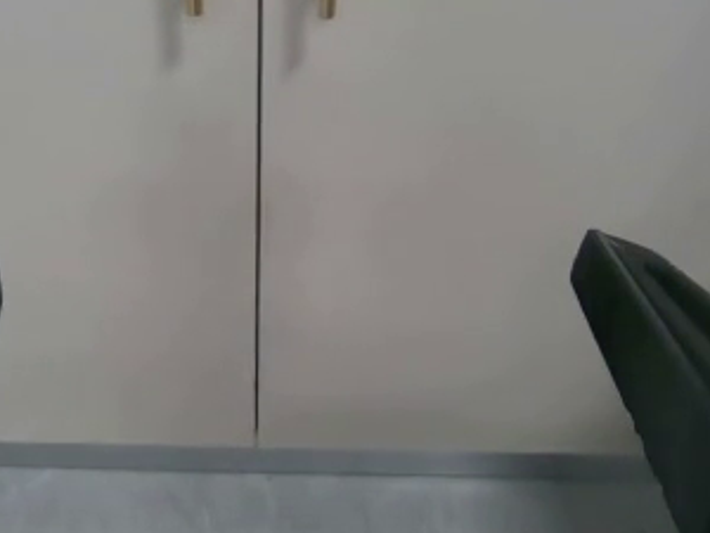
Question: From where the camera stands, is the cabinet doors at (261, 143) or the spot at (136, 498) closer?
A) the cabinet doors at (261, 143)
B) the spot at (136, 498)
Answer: A

